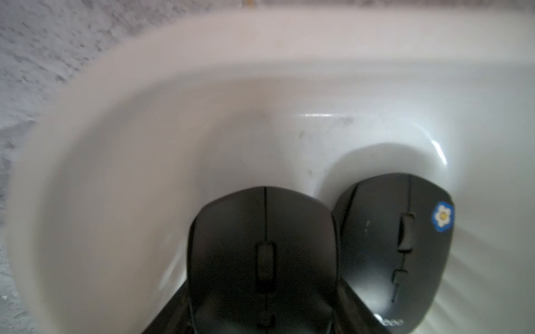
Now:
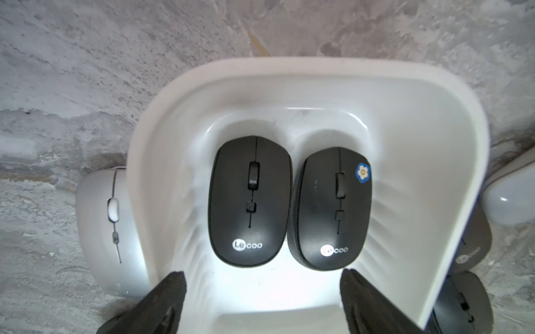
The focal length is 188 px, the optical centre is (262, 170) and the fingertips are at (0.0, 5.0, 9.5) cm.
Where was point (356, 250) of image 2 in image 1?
[414, 321]
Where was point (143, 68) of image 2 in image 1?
[81, 54]
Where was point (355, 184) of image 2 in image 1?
[428, 233]
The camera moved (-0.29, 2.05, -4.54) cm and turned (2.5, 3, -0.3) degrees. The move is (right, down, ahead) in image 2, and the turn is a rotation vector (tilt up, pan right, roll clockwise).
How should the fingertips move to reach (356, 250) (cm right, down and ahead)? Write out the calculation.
In image 1: (414, 321)
Lens distortion: small
With the camera's turn undone = (414, 321) rotated by (-2.5, -3, 0.3) degrees = (403, 329)
Parallax in y = 329 − 250 = 79 px
Pixels from centre = 329 − 170 = 159 px
Depth = (focal length × move down − pixels from centre × move ahead) ÷ parallax = (188 × 2.05 − 159 × (-4.54)) ÷ 79 = (385.4 − (-721.86)) ÷ 79 = 1107.26 ÷ 79 = 14.0 cm
Right of the camera ≈ 7.0 cm
Down from the camera ≈ 5.6 cm
From the fingertips = (right, down, depth) − fingertips = (7.0, 5.6, 14.0) − (0.0, 5.0, 9.5) = (7.0, 0.6, 4.5) cm
Between the fingers? no
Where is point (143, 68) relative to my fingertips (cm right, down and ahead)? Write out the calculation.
In image 1: (81, 54)
Lens distortion: small
With the camera's turn undone = (81, 54) rotated by (-2.5, -3, 0.3) degrees = (67, 58)
Parallax in x = 67 − 143 = -76 px
Pixels from centre = 67 − 262 = -195 px
Depth = (focal length × move right − pixels from centre × move ahead) ÷ parallax = (188 × (-0.29) − (-195) × (-4.54)) ÷ (-76) = (-54.52 − 885.3) ÷ (-76) = -939.82 ÷ (-76) = 12.4 cm
Right of the camera ≈ -7.9 cm
Down from the camera ≈ -6.4 cm
From the fingertips = (right, down, depth) − fingertips = (-7.9, -6.4, 12.4) − (0.0, 5.0, 9.5) = (-7.9, -11.4, 2.9) cm
Between the fingers? no
